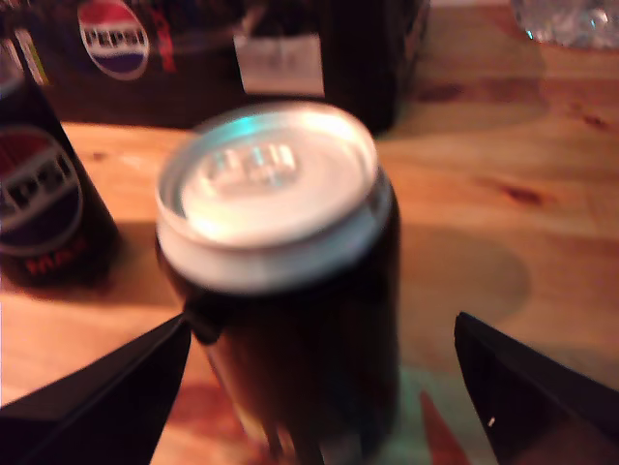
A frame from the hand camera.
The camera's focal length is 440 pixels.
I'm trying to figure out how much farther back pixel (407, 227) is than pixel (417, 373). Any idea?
6.5 centimeters

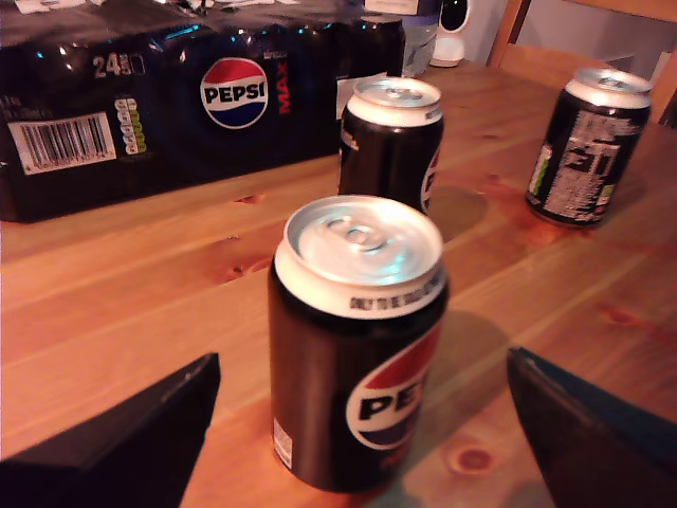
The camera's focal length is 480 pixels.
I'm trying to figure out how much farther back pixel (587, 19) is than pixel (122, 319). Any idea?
91.9 centimeters

